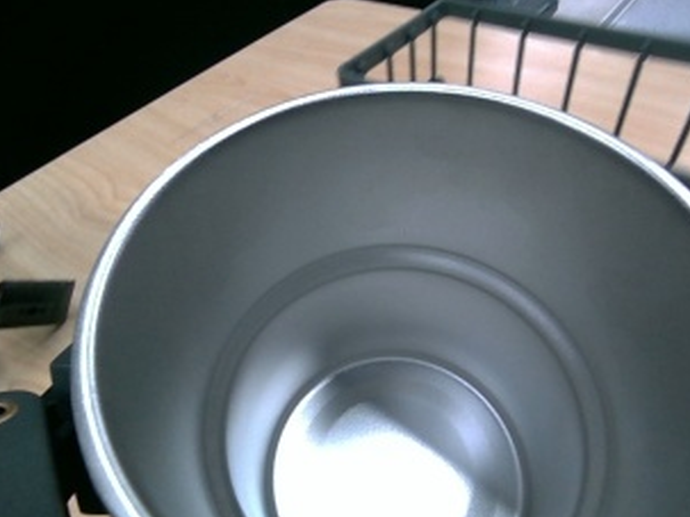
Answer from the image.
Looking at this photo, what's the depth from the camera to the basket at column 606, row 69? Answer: From the lens, the basket at column 606, row 69 is about 38.8 cm away.
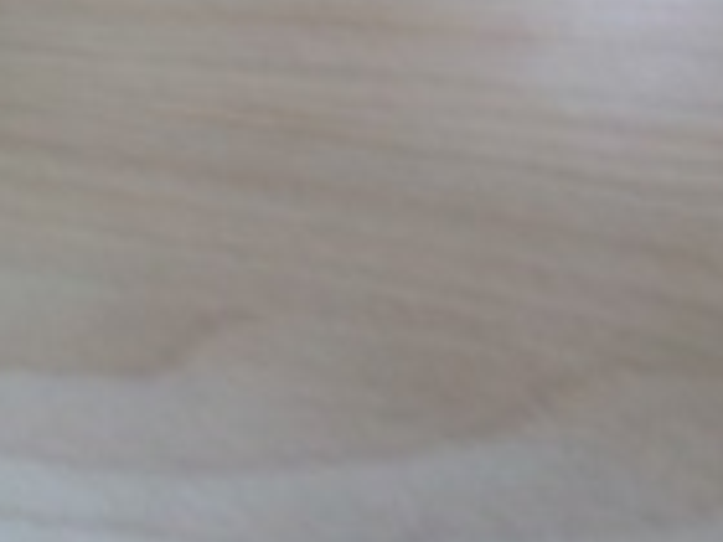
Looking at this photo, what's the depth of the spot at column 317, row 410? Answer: From the lens, the spot at column 317, row 410 is about 16.3 cm away.
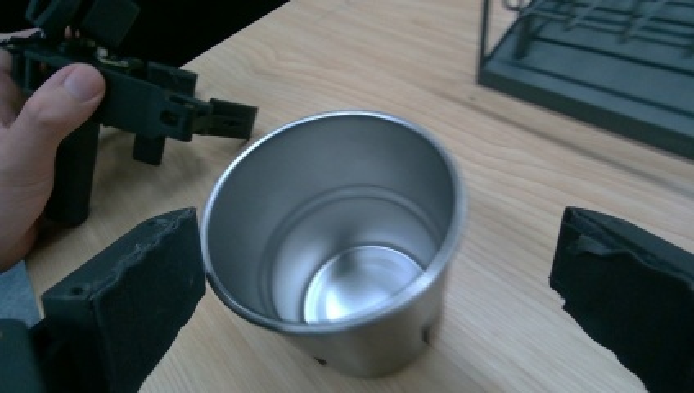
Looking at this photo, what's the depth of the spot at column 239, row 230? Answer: From the lens, the spot at column 239, row 230 is about 13.2 cm away.
